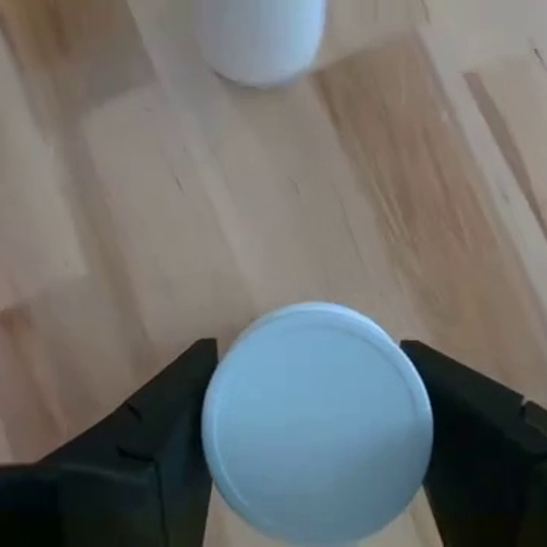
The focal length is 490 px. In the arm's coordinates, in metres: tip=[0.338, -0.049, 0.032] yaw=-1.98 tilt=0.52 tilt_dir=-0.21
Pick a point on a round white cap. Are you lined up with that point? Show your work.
Round white cap: at (318, 421)
Going straight down, the gripper lands at: (318, 357)
Offset right in the image ≈ 0.001 m
Offset up in the image ≈ -0.009 m
Image right, in the arm's axes = (cos(yaw), sin(yaw)) = (cos(-1.98), sin(-1.98)) = (-0.398, -0.917)
Image up, in the arm's axes = (-sin(yaw), cos(yaw)) = (0.917, -0.398)
Move = offset right * image right + offset up * image up = 0.001 * (-0.398, -0.917) + (-0.009) * (0.917, -0.398) = (-0.009, 0.003) m
Goal = tip + move = (0.338, -0.049) + (-0.009, 0.003) = (0.329, -0.046) m
Distance to move = sqrt((-0.009)^2 + 0.003^2) = 0.009 m
Lined up (within 0.02 m)? 0.009 < 0.02, so yes
